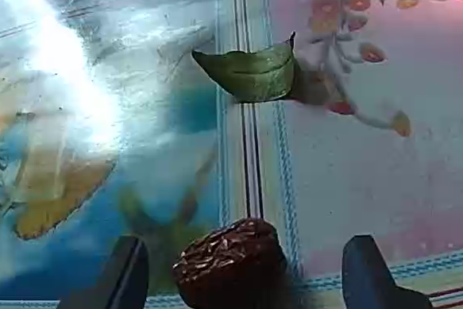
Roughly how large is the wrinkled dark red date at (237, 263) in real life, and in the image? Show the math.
True span ≈ 2.7 cm
Edge pixels: (179, 292), (278, 243)
Span in pixels = sqrt((278 - 179)^2 + (292 - 243)^2) = 110 px
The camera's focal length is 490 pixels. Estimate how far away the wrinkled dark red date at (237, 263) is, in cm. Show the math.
Distance = focal length * true span / span in pixels = 490 * 2.7 / 110 = 12.0 cm
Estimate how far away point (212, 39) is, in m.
0.188
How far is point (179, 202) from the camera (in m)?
0.148
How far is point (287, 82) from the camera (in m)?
0.166
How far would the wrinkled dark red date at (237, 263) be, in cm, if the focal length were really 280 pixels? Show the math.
Distance = focal length * true span / span in pixels = 280 * 2.7 / 110 = 6.9 cm
